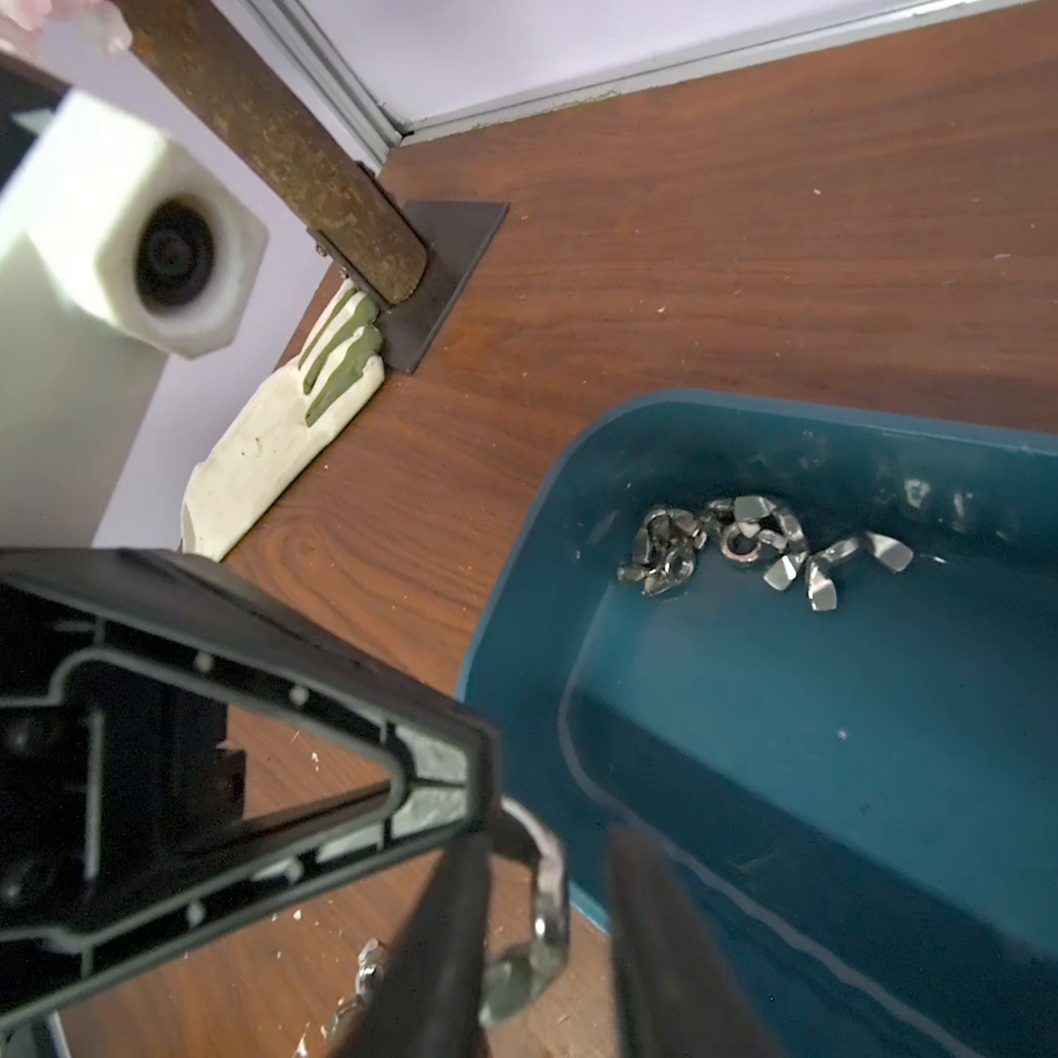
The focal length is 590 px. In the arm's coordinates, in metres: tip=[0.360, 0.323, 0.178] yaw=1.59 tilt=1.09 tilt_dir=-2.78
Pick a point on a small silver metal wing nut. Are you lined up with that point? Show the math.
Small silver metal wing nut: pixel (552, 907)
Going straight down, the gripper lands at: (759, 893)
Error right in the picture ~ 0.001 m
Error up in the picture ~ -0.005 m
Picture right, in the arm's axes = (cos(yaw), sin(yaw)) = (cos(1.59), sin(1.59)) = (-0.019, 1.000)
Picture up, in the arm's axes = (-sin(yaw), cos(yaw)) = (-1.000, -0.019)
Move = error right * picture right + error up * picture up = 0.001 * (-0.019, 1.000) + (-0.005) * (-1.000, -0.019) = (0.005, 0.001) m
New position = tip + move = (0.360, 0.323) + (0.005, 0.001) = (0.365, 0.324) m
Distance to move = sqrt(0.005**2 + 0.001**2) = 0.005 m
Lined up (within 0.02 m)? 0.005 < 0.02, so yes
